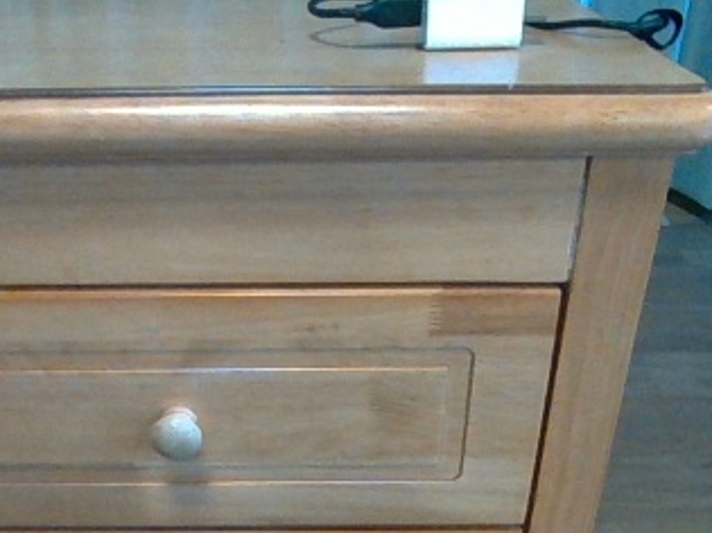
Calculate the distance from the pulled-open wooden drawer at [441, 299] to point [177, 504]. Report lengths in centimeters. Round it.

no pulled-open wooden drawer in this image

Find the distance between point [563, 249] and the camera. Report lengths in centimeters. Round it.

42

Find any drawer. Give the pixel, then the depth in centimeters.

[16, 405], 43 cm

